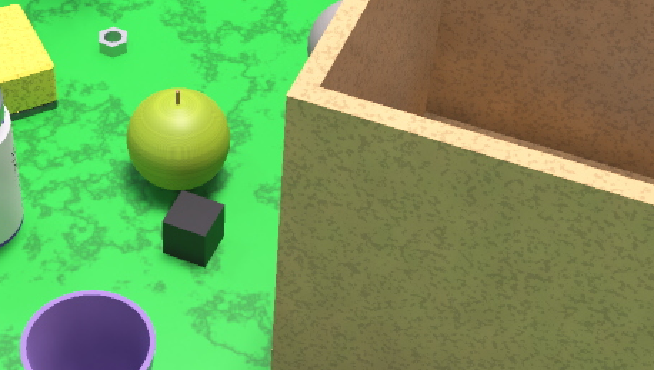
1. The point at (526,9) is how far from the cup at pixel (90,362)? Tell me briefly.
Around 0.335 m, point to point.
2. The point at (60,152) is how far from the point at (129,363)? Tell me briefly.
Around 0.208 m, point to point.
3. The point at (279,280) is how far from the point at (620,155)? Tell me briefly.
Around 0.296 m, point to point.
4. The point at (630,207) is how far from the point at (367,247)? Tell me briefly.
Around 0.129 m, point to point.
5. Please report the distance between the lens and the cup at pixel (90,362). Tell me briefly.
0.691 m.
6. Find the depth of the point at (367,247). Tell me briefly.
Estimated at 0.616 m.
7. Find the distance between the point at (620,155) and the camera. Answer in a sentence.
The point at (620,155) sits about 0.853 m away.
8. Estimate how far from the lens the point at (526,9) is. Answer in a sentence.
The point at (526,9) sits about 0.802 m away.
